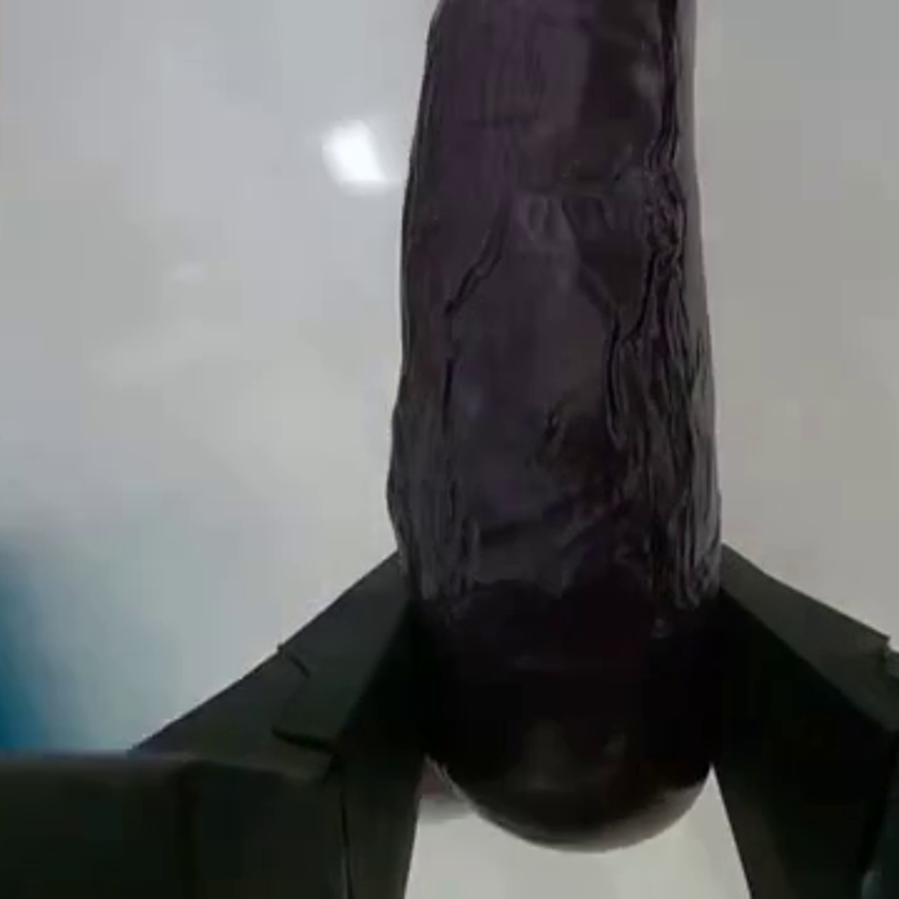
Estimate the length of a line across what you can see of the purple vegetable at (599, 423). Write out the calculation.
Actual span ≈ 3.3 cm
Opposite edges: (395, 423), (712, 423)
Span in pixels = 712 - 395 = 317 px
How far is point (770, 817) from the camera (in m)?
0.078
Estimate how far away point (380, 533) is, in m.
0.214
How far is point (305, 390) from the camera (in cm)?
22.0
